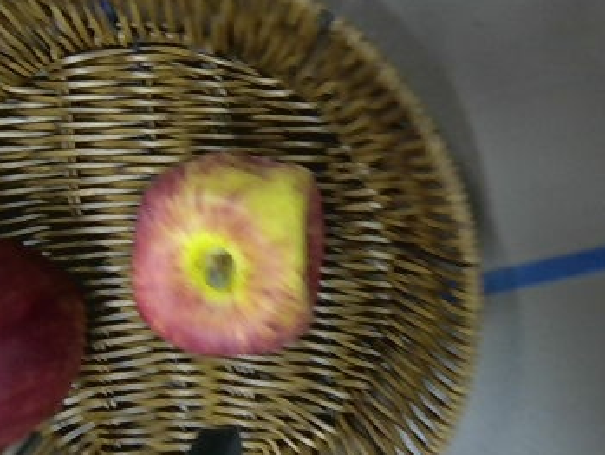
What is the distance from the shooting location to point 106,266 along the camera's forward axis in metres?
0.34

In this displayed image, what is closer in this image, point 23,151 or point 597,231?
point 597,231

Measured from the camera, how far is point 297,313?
270 mm

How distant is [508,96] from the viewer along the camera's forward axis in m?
0.30

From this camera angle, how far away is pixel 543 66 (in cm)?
29.6

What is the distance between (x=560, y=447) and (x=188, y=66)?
0.22m

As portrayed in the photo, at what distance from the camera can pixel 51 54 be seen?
322 mm

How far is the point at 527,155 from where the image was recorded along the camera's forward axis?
1.004 feet

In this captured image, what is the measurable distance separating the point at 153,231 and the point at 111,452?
0.13 m

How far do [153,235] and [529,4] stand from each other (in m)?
0.16

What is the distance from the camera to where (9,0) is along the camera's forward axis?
29.7 centimetres

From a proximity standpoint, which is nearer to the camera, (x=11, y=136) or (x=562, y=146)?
(x=562, y=146)

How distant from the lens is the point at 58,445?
0.36 m

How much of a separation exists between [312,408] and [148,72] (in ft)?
0.50

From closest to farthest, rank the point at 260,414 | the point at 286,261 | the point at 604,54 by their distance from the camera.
the point at 286,261, the point at 604,54, the point at 260,414

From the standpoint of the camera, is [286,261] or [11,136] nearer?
[286,261]

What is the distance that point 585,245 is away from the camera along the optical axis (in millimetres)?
312

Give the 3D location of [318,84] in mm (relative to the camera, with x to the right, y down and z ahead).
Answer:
(6, -53, 300)

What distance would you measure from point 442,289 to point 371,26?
0.10m

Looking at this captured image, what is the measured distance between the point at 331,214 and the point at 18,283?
11.4cm

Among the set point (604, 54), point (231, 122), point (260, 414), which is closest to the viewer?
point (604, 54)

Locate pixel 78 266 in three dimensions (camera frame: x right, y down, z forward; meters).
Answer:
(-0.089, 0.015, 0.343)

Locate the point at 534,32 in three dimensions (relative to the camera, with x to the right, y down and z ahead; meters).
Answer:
(0.087, -0.073, 0.293)
